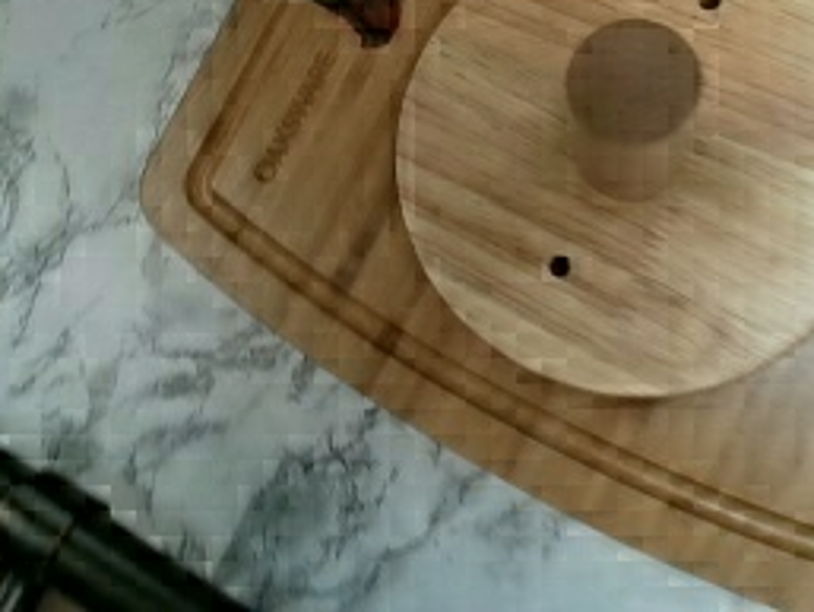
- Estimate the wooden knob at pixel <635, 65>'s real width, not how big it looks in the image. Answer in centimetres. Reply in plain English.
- It measures about 2.7 cm.
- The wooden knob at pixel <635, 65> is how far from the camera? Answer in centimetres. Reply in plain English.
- Estimated at 22.3 cm.
